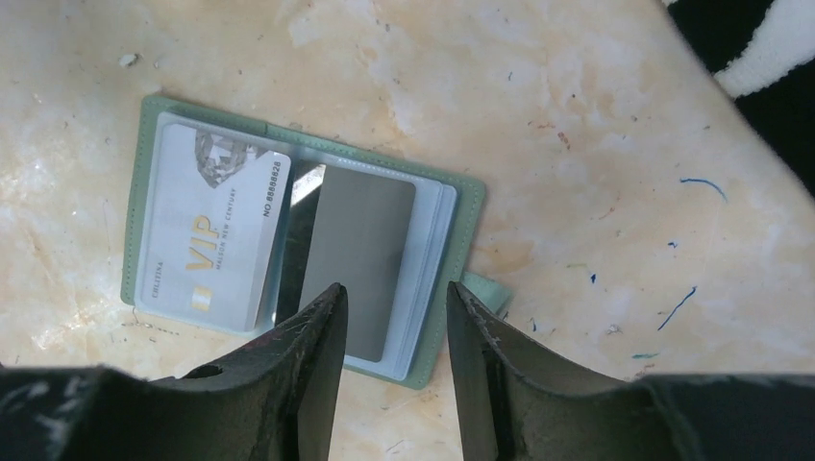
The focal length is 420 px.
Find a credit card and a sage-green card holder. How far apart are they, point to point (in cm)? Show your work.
Credit card: pixel (219, 177), depth ≈ 18.1 cm
Sage-green card holder: pixel (334, 160), depth ≈ 17.9 cm
Difference across the image ≈ 5.1 cm
Depth difference = 18.1 − 17.9 = 0.2 cm
Distance = √(difference across the image² + depth difference²) = √(5.1² + 0.2²) = 5.1 cm
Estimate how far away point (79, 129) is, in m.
0.20
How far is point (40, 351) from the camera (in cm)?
22.8
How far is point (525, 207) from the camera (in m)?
0.18
